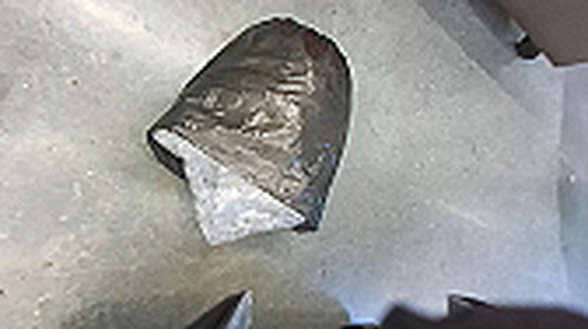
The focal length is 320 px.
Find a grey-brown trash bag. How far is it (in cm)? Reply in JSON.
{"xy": [246, 138], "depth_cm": 46.9}
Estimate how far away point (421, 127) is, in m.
0.935
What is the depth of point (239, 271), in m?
0.647
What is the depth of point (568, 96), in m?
1.436
